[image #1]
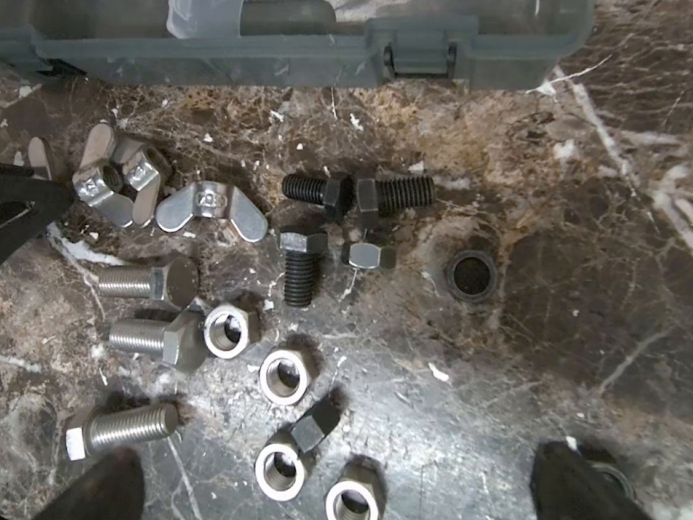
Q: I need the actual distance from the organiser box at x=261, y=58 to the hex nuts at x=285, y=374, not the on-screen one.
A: 13.4 cm
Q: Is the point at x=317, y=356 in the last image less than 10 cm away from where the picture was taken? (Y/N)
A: N
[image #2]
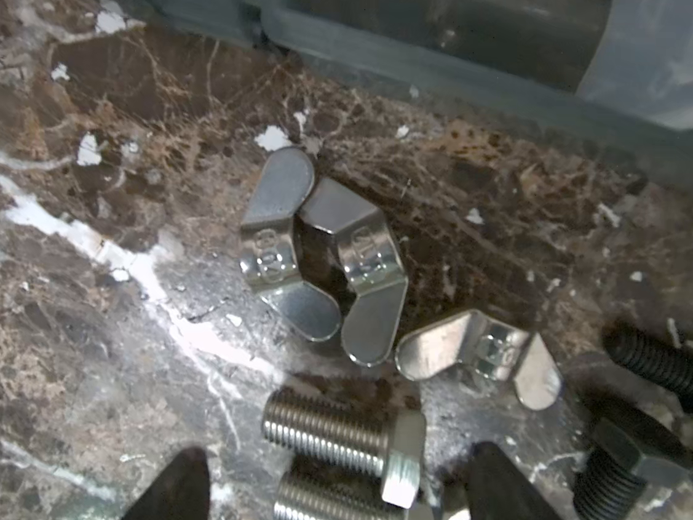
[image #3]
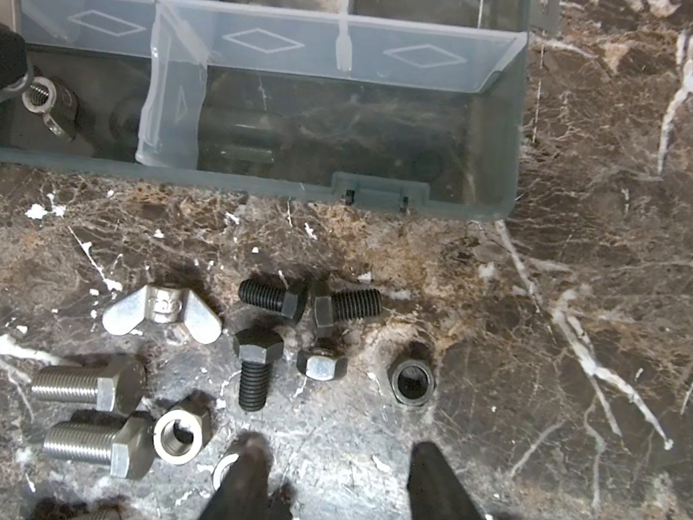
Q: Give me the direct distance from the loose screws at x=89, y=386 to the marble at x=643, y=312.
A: 27.4 cm
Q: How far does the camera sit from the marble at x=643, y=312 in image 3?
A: 21.3 cm
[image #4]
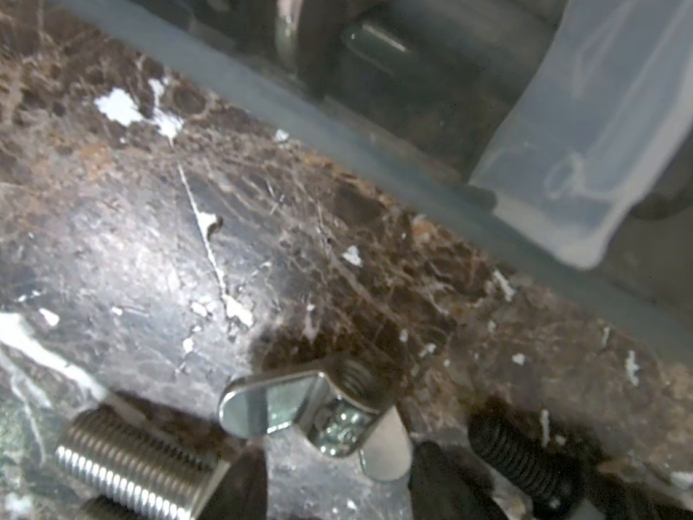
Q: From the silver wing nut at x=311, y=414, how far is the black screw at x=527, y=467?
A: 5.5 cm
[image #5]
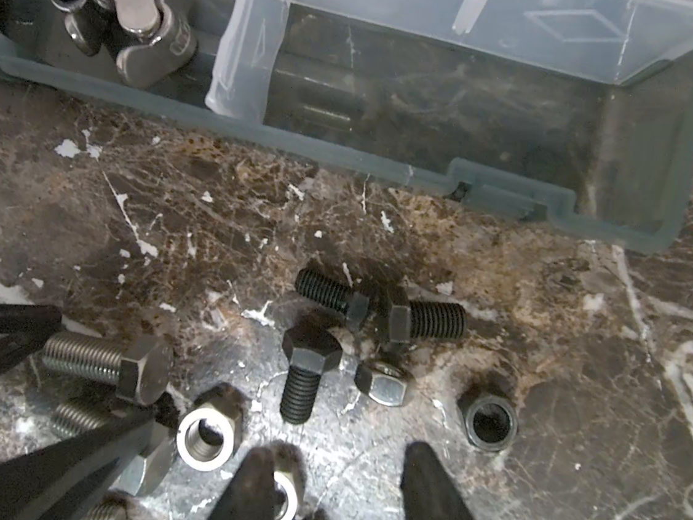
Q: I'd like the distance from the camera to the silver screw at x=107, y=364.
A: 16.7 cm
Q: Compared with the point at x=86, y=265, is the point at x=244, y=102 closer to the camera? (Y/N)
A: Y
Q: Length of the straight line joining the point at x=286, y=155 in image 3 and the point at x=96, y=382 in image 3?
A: 13.8 cm
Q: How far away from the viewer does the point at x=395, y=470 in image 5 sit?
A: 18.3 cm
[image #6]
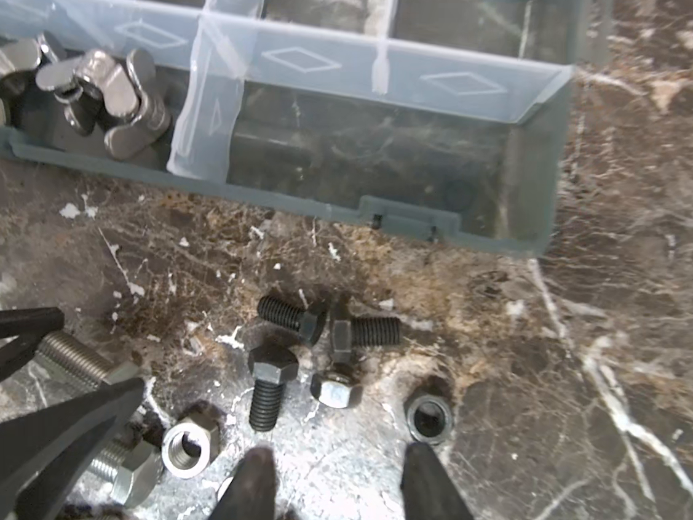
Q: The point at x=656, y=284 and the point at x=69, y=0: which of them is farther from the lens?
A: the point at x=656, y=284
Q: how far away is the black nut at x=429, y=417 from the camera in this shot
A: 20.0 cm
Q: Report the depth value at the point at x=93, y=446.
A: 17.1 cm
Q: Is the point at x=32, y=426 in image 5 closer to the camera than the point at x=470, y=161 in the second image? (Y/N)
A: N
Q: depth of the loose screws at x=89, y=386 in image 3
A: 20.0 cm
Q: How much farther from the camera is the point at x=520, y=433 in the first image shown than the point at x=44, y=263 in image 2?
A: 3.9 cm
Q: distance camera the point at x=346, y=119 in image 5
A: 17.8 cm
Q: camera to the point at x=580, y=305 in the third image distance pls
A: 21.3 cm
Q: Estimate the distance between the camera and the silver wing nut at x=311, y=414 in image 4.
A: 10.1 cm
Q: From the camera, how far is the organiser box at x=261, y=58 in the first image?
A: 15.8 cm
